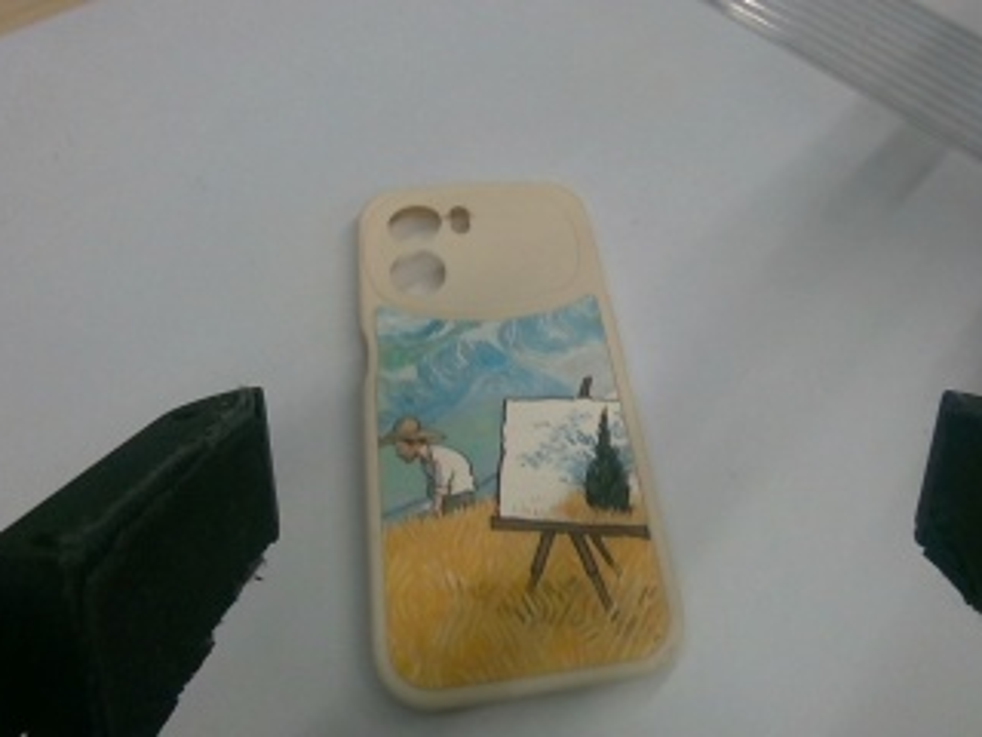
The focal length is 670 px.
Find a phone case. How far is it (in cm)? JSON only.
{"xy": [520, 575], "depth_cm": 17.3}
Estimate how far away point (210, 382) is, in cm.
20.5
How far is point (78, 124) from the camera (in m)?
0.25
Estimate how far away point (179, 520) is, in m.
0.07
